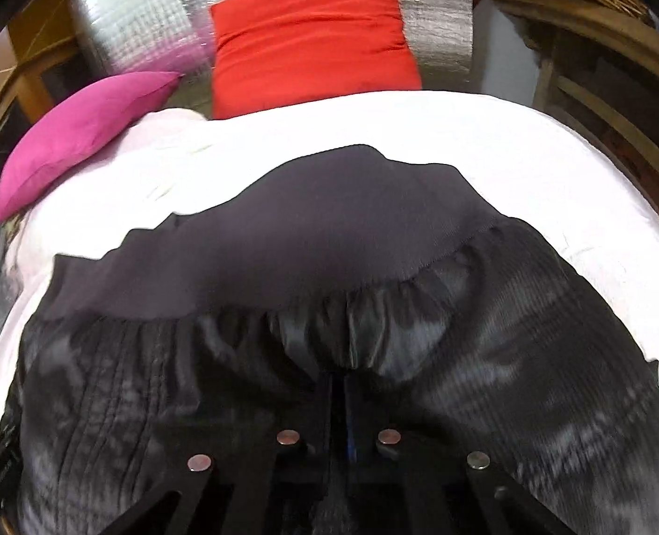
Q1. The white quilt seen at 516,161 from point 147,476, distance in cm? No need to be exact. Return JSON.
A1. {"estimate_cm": 37}

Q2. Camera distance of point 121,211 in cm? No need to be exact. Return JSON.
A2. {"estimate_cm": 32}

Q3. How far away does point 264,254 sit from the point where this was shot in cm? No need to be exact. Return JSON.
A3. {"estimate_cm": 17}

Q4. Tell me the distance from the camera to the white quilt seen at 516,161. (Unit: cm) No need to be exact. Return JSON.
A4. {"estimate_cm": 24}

